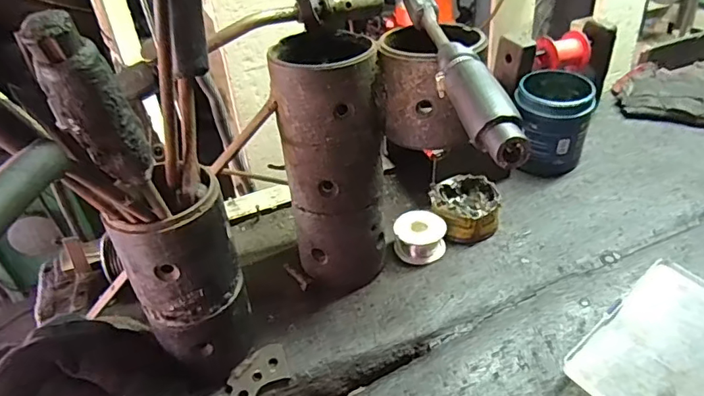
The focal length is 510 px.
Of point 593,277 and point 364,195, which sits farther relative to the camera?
point 593,277

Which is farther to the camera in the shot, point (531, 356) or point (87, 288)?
point (87, 288)

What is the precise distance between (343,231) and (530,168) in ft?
0.99

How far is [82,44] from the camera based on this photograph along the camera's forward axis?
233mm

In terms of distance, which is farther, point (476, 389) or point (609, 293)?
point (609, 293)

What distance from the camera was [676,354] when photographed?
41.6cm

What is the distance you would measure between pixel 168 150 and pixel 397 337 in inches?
10.18

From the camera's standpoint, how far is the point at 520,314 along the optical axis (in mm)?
473

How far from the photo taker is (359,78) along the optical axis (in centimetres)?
39.6

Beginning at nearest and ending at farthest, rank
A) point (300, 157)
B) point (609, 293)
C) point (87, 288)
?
point (300, 157), point (609, 293), point (87, 288)

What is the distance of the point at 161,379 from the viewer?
0.41 m

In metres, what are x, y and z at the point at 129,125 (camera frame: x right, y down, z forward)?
(-0.116, -0.038, 0.264)

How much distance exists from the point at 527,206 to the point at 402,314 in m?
0.22

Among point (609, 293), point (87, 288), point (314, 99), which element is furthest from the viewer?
point (87, 288)

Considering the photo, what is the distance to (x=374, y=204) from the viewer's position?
0.47 m

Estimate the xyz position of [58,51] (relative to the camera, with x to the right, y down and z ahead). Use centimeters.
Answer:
(-12.8, -6.4, 22.2)

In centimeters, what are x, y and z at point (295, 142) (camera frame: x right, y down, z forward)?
(-4.7, -4.6, 42.4)

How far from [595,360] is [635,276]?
0.13 meters

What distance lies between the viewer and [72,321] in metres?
0.43

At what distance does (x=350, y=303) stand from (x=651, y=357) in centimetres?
26.0

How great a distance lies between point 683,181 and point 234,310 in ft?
1.80

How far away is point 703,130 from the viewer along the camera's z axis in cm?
71.5

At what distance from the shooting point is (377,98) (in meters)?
0.42
